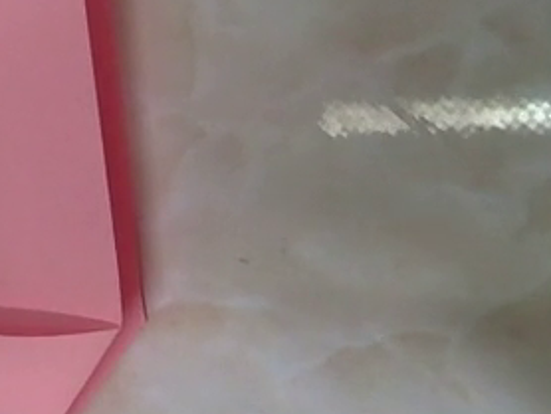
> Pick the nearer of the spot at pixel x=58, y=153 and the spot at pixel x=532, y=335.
the spot at pixel x=532, y=335
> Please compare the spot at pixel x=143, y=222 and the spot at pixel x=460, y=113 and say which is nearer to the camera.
the spot at pixel x=460, y=113
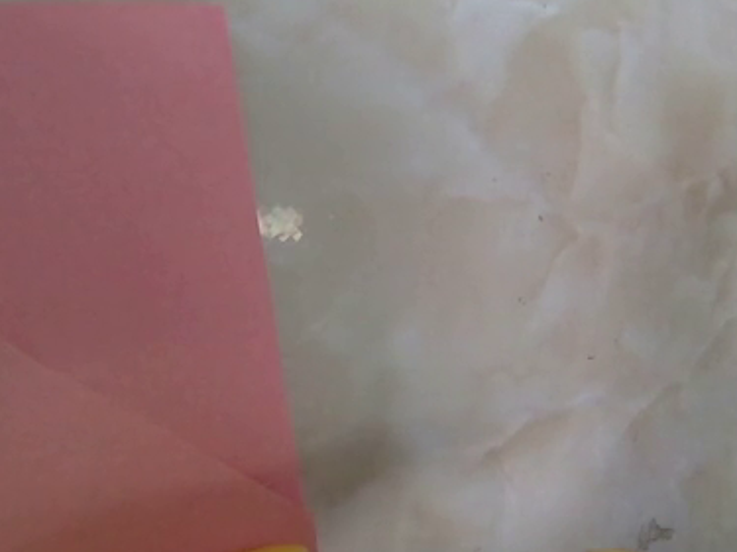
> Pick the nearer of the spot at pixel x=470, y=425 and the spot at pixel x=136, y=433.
the spot at pixel x=136, y=433
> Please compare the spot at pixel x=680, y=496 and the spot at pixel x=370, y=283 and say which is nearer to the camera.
the spot at pixel x=370, y=283
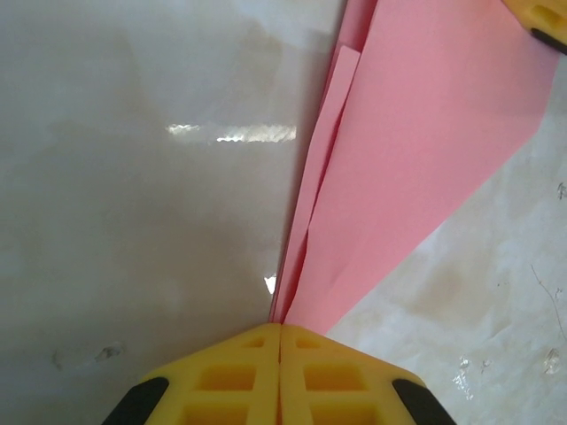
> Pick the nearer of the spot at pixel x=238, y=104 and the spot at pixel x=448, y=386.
the spot at pixel x=238, y=104
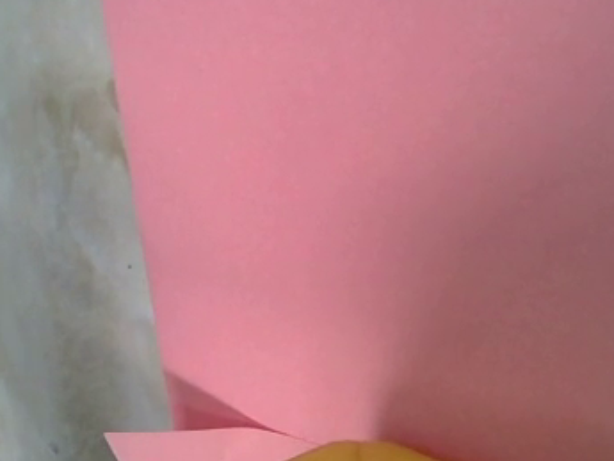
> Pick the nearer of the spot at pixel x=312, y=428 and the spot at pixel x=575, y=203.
the spot at pixel x=575, y=203
